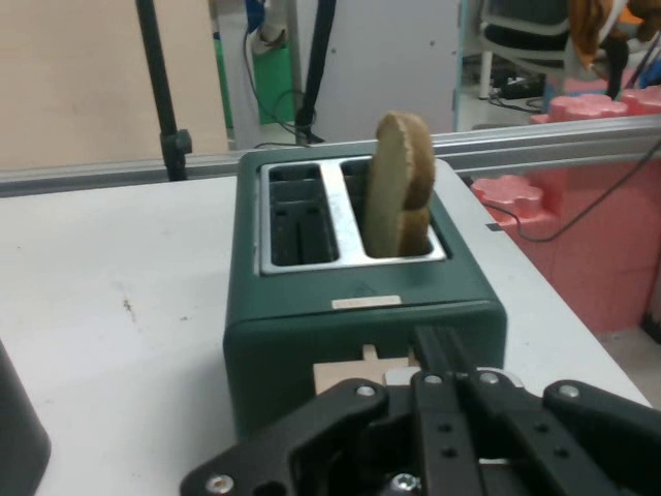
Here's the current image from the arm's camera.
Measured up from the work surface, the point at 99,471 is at 0.0 centimetres.
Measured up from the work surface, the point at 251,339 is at 15.0 centimetres.
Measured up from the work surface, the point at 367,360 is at 14.0 centimetres.
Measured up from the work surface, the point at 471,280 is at 15.6 centimetres.
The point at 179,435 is 0.0 centimetres above the work surface.
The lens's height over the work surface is 31.3 centimetres.
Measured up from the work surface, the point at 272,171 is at 15.4 centimetres.
